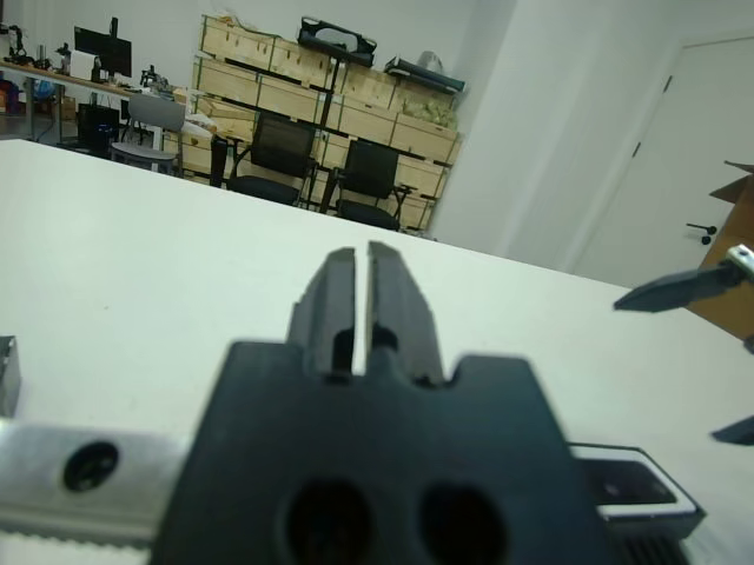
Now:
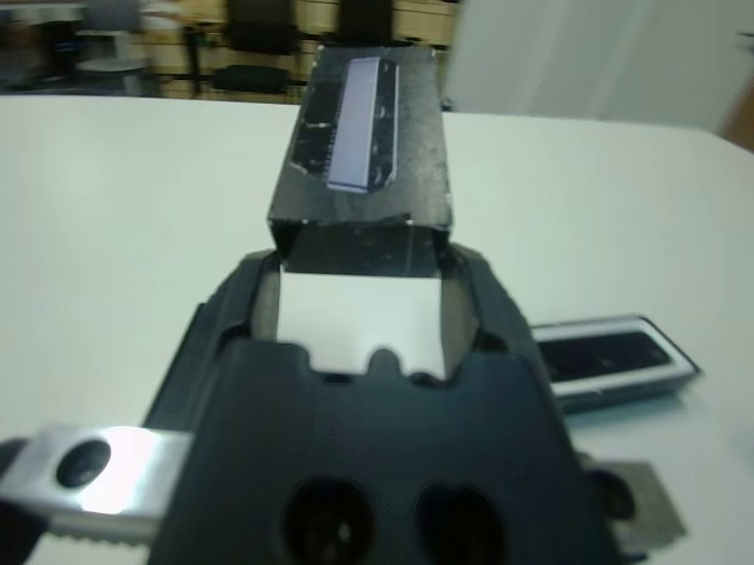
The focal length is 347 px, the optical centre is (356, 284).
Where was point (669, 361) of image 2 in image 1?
[671, 498]
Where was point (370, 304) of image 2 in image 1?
hidden
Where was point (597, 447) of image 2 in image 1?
out of view
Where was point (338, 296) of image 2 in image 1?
hidden
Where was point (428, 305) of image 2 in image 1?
hidden
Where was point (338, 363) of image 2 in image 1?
hidden
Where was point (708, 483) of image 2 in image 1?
out of view
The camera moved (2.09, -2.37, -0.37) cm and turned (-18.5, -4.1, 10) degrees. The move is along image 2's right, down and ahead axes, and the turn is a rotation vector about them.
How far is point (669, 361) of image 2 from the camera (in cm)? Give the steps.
Match in image 1: (671, 498)
Lens distortion: too large to triangulate
Depth by eye ~ 21.1 cm
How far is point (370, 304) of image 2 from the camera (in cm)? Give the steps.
Match in image 1: hidden, so can't triangulate
Depth by eye ~ 27.0 cm
